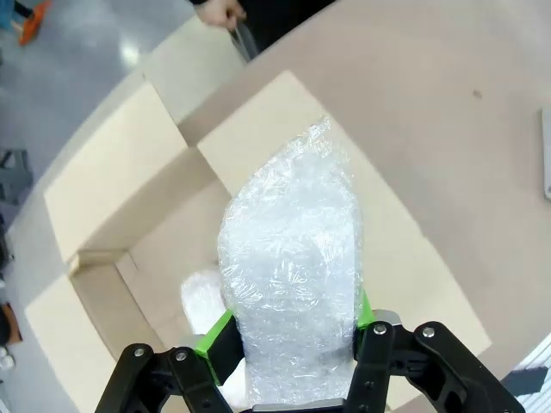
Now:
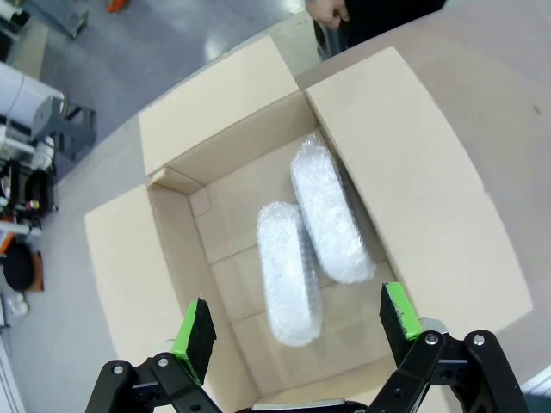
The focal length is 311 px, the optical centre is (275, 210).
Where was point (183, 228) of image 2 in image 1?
[117, 301]
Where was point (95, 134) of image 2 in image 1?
[31, 173]
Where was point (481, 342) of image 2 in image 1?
on the gripper
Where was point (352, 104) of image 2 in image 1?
[249, 156]
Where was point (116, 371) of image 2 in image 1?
on the gripper
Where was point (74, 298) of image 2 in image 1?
hidden
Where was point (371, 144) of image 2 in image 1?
hidden
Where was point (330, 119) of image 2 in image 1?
[227, 179]
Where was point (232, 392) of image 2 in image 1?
out of view
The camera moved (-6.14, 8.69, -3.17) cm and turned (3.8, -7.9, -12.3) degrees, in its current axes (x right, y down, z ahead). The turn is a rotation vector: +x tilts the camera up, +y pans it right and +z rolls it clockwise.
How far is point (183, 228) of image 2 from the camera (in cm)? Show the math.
Same point in image 1: (117, 301)
Lens distortion: too large to triangulate
Depth ≈ 45.3 cm
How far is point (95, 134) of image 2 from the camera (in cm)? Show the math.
Same point in image 1: (31, 173)
Lens distortion: too large to triangulate
Depth ≈ 191.9 cm
